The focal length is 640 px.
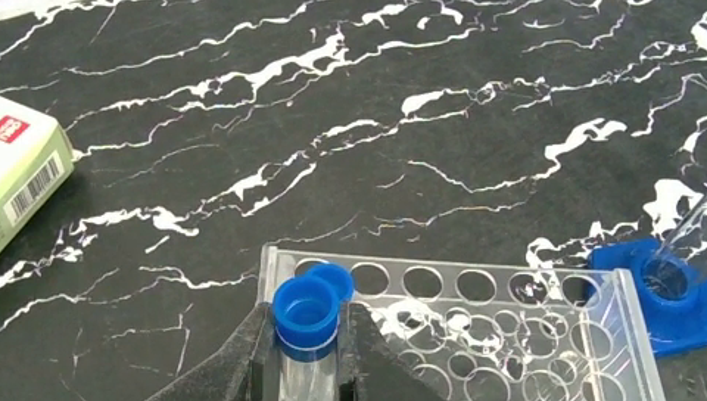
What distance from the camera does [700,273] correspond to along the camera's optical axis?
242 millimetres

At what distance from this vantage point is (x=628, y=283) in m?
0.223

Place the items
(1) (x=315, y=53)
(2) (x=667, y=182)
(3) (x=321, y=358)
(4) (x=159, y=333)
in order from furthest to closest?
1. (1) (x=315, y=53)
2. (2) (x=667, y=182)
3. (4) (x=159, y=333)
4. (3) (x=321, y=358)

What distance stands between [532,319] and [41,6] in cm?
29.9

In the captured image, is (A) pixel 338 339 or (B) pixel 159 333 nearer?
(A) pixel 338 339

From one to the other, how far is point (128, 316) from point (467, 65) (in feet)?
0.710

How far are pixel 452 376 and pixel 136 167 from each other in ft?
0.536

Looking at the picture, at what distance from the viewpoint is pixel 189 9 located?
356mm

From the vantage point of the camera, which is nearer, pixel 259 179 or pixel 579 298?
pixel 579 298

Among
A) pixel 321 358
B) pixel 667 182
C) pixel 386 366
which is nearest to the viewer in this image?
pixel 386 366

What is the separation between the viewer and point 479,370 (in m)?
0.236

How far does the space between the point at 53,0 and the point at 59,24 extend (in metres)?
0.021

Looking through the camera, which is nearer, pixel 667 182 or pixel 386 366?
pixel 386 366

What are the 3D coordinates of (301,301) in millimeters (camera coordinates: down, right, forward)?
(20, -11, 127)

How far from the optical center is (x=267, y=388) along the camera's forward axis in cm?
10.7

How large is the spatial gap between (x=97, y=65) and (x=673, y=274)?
0.920 feet

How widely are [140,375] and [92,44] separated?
0.612ft

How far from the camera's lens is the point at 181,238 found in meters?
0.262

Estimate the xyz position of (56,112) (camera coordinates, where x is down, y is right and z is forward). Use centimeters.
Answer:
(-4.1, -14.0, 29.9)

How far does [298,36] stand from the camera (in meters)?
0.350

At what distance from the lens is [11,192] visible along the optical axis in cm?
23.7

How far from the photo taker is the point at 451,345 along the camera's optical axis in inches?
9.49

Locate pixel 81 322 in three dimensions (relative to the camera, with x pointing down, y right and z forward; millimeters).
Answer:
(46, -102, 235)
